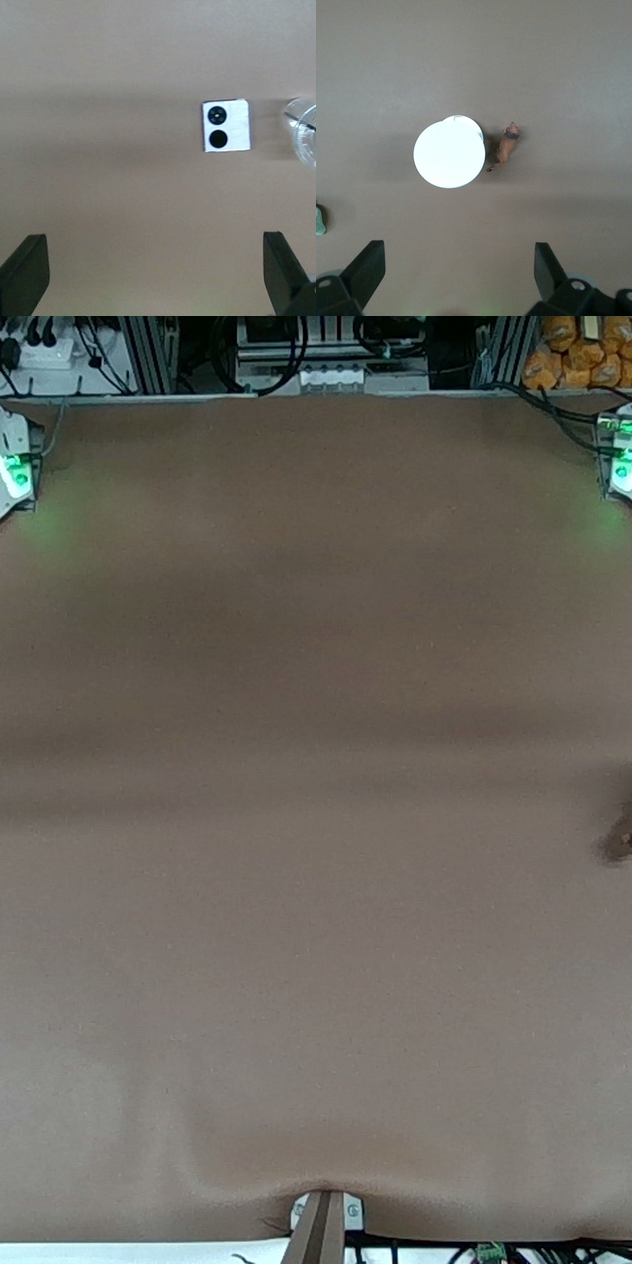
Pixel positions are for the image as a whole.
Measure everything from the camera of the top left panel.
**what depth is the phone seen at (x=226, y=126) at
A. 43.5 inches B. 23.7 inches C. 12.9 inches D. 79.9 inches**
B

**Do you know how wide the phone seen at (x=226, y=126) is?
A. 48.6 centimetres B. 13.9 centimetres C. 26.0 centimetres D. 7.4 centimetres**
D

